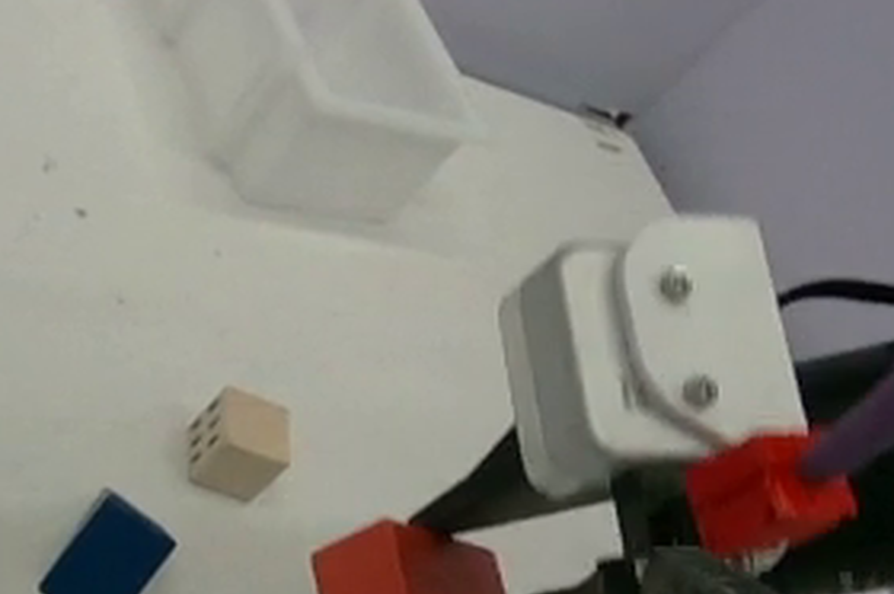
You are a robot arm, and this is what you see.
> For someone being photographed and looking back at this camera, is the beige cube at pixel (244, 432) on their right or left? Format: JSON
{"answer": "right"}
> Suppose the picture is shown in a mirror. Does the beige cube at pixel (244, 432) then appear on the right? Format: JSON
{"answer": "yes"}
